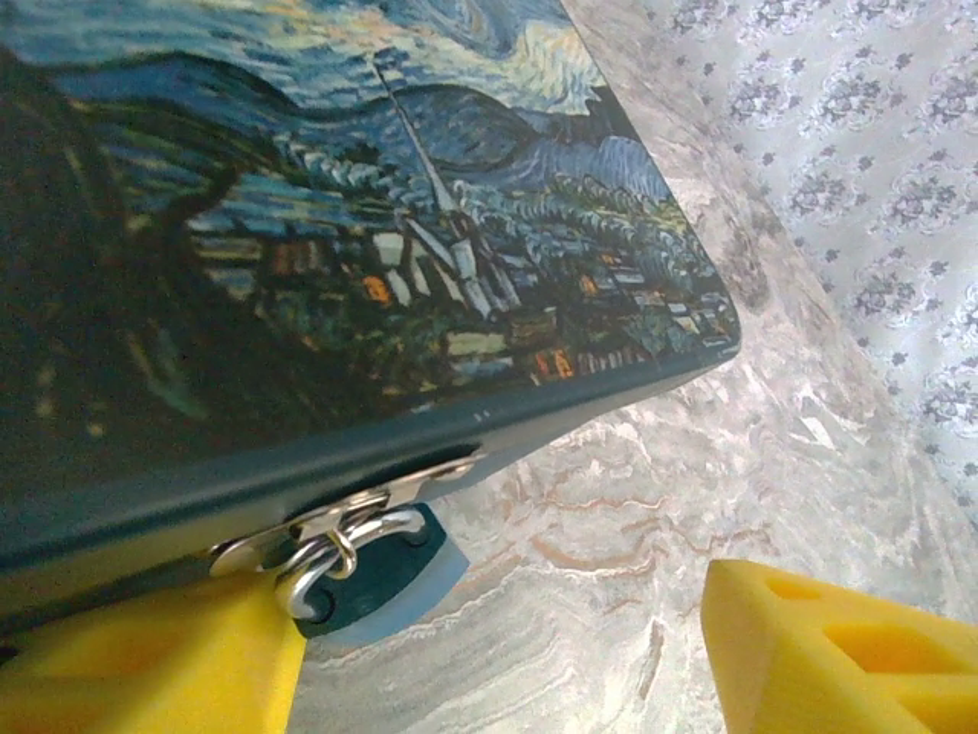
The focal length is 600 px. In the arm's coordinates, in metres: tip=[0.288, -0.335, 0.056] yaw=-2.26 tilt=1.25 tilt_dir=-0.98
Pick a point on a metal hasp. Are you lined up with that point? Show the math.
Metal hasp: pixel (310, 546)
Where the gripper would land if it went straight down: (372, 646)
Error right in the picture ≈ -0.031 m
Error up in the picture ≈ -0.001 m
Picture right, in the arm's axes = (cos(yaw), sin(yaw)) = (cos(-2.26), sin(-2.26)) = (-0.636, -0.772)
Picture up, in the arm's axes = (-sin(yaw), cos(yaw)) = (0.772, -0.636)
Move = error right × picture right + error up × picture up = -0.031 × (-0.636, -0.772) + (-0.001) × (0.772, -0.636) = (0.019, 0.025) m
Target = tip + move = (0.288, -0.335) + (0.019, 0.025) = (0.307, -0.310) m
Length of the move = √(0.019² + 0.025²) = 0.031 m
Lined up (within 0.02 m)? 0.031 ≥ 0.02, so no
